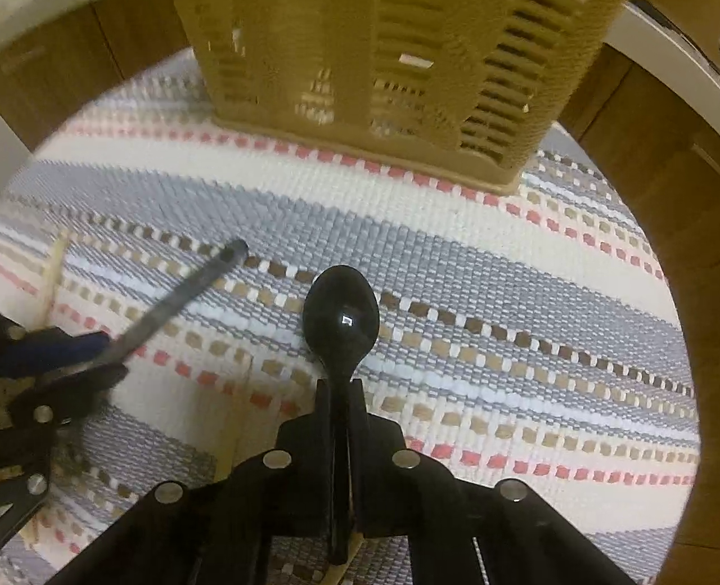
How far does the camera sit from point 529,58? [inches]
It's 3.8 in away.
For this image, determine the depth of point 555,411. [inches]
The depth is 5.5 in.
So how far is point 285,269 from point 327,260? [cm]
2.0 cm or so.
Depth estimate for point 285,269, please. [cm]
I'd estimate 15.6 cm.
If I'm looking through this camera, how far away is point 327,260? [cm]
The depth is 15.8 cm.
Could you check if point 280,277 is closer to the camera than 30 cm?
yes
